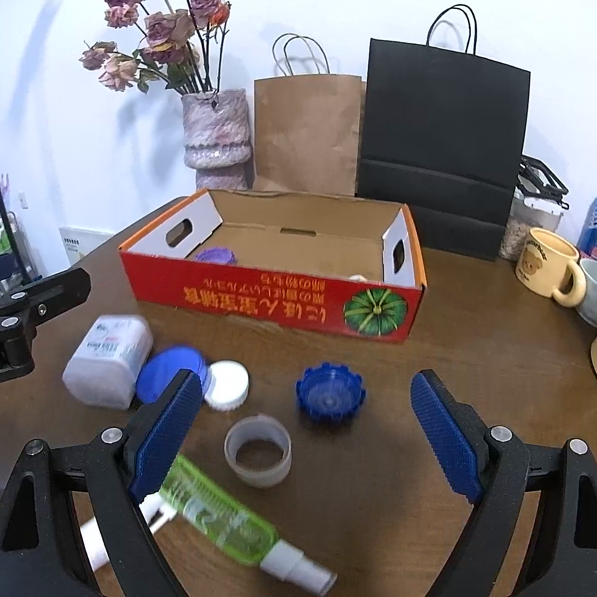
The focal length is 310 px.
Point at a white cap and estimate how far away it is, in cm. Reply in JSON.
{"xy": [227, 383], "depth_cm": 22.7}
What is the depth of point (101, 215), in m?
0.825
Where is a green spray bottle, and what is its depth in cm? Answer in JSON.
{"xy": [217, 515], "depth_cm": 13.0}
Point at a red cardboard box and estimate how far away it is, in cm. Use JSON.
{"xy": [262, 293], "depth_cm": 28.4}
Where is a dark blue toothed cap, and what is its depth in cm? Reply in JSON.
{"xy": [330, 395], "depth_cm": 22.6}
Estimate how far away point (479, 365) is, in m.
0.262
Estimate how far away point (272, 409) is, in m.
0.228
